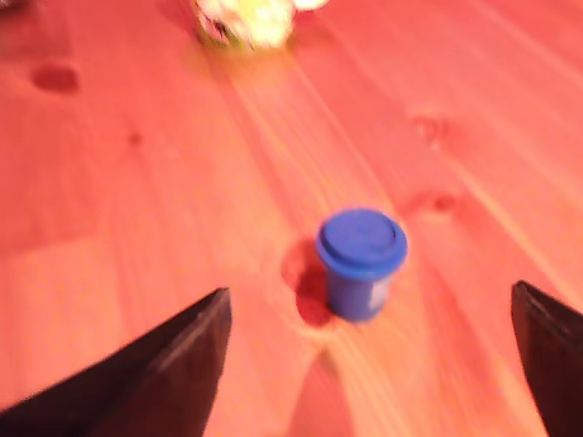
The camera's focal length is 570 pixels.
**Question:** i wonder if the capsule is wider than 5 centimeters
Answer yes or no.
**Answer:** No

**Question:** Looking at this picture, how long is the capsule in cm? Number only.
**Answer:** 4.8

